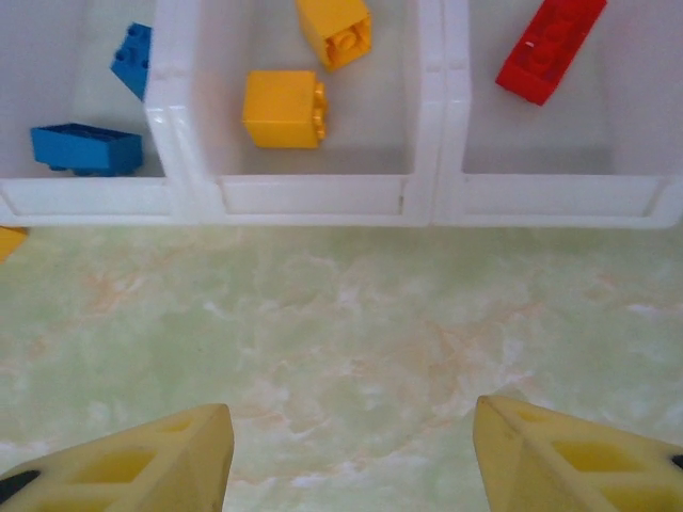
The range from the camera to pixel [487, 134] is 0.25 meters.
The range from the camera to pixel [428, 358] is 0.23 meters.
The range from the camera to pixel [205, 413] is 0.08 meters.
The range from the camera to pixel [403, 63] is 0.26 meters.
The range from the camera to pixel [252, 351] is 0.24 meters.
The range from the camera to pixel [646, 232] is 0.23 meters.
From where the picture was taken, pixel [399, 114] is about 0.25 meters away.
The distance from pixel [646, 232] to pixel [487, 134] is 0.11 meters.
